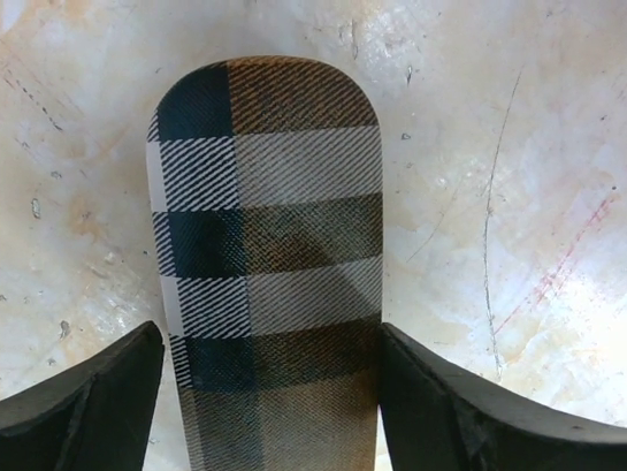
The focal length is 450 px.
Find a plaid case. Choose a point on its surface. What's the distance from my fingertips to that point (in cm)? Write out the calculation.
Where the fingertips would meet: pixel (267, 335), depth ~ 14.9 cm
Plaid case: pixel (265, 144), depth ~ 10.6 cm
Ahead = object depth - fingertip depth = 10.6 - 14.9 = -4.3 cm
Right of the fingertips ~ -0.1 cm
Down from the fingertips ~ -5.1 cm
Straight-line distance = sqrt(ahead**2 + right**2 + down**2) = sqrt((-4.3)**2 + (-0.1)**2 + (-5.1)**2) = 6.7 cm
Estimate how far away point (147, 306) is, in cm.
15.5
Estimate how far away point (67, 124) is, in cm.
13.4
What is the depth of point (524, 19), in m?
0.13
